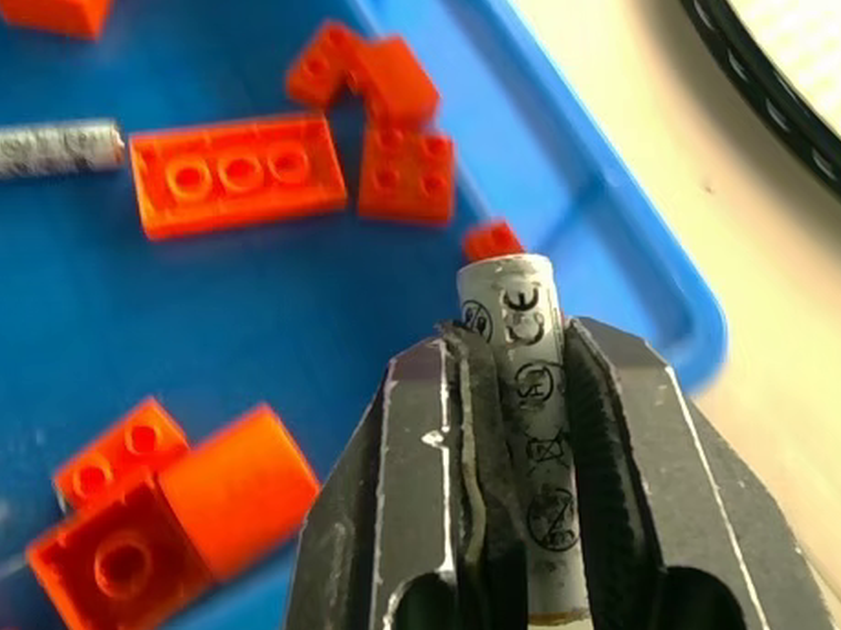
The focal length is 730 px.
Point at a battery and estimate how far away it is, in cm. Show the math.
Position in the image: (87, 145)
Endpoints: (33, 125), (37, 176)
Span in the image = √((37 − 33)² + (176 − 125)²) = 51 px
True span ≈ 1.5 cm
Distance from the camera = focal length × true span / span in the image = 730 × 1.5 / 51 = 21.5 cm
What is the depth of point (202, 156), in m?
0.224
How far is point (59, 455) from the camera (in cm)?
18.9
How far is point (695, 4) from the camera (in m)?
0.293
